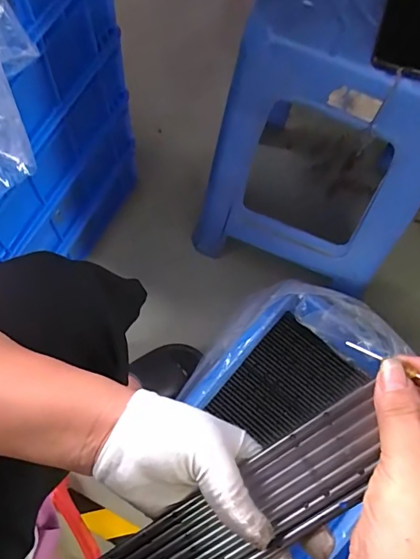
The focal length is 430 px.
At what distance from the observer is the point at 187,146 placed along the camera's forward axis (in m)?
1.008

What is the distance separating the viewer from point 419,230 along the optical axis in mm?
944

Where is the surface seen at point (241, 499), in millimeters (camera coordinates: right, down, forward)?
(17, 123, 220)

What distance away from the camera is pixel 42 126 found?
590 mm

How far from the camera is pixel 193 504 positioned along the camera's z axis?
24.6 centimetres

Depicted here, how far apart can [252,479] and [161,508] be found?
0.060 metres

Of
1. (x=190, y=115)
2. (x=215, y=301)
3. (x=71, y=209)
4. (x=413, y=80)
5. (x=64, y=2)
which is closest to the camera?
(x=413, y=80)

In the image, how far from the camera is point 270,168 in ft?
3.247

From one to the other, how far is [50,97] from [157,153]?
0.449 meters

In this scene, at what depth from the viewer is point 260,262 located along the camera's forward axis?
86.6 cm

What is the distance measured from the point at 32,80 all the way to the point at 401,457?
569 millimetres

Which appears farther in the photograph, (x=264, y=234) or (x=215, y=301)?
(x=215, y=301)

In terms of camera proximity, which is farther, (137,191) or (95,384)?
(137,191)

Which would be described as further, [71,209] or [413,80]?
[71,209]

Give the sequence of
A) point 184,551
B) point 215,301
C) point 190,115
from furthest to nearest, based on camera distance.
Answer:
1. point 190,115
2. point 215,301
3. point 184,551

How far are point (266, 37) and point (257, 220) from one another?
292mm

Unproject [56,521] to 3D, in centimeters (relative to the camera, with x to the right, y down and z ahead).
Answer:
(-19.0, 29.8, 47.6)

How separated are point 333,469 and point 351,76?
0.424 meters

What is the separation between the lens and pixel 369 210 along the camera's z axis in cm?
65.4

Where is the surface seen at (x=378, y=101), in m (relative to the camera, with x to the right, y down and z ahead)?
(0.183, -0.185, 0.518)

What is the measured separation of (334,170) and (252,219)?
309 millimetres

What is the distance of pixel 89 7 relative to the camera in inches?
23.03

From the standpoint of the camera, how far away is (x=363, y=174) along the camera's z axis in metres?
0.955
